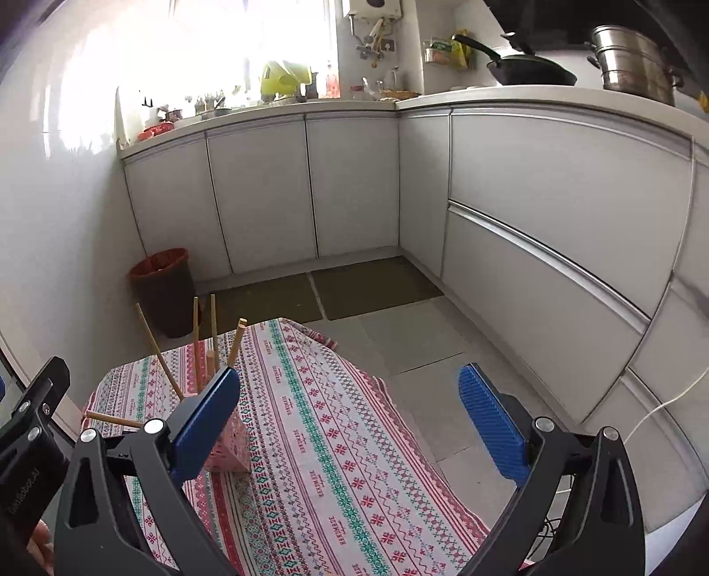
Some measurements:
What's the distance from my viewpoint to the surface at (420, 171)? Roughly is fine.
The depth of the surface at (420, 171) is 951 mm.
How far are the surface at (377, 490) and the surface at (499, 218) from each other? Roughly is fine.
The distance from the surface at (377, 490) to the surface at (499, 218) is 672 mm.
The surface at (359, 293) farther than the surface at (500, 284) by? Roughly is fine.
Behind the surface at (500, 284), at a greater camera distance, sits the surface at (359, 293), by 440 mm.
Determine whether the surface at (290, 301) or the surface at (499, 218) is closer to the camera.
Between the surface at (290, 301) and the surface at (499, 218), the lens is nearest to the surface at (499, 218).
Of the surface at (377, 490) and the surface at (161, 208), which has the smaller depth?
Between the surface at (161, 208) and the surface at (377, 490), the nearer to the camera turns out to be the surface at (377, 490).
